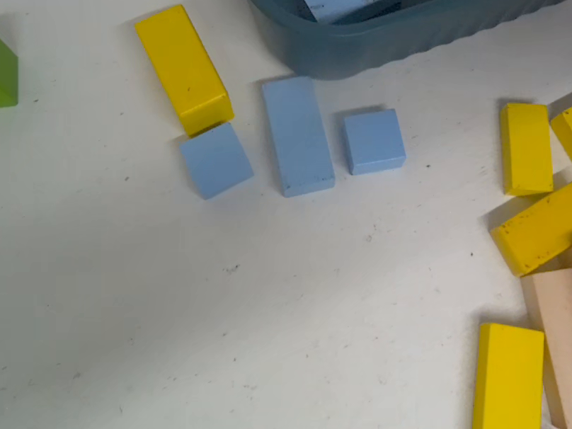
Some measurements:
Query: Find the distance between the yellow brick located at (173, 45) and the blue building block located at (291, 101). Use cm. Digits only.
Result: 6.7
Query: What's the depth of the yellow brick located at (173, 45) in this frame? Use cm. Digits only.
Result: 25.3
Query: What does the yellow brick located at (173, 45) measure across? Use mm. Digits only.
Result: 28
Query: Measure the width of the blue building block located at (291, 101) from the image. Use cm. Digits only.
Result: 2.9
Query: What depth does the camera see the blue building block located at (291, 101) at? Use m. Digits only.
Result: 0.266
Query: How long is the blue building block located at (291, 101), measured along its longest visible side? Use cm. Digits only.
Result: 6.3
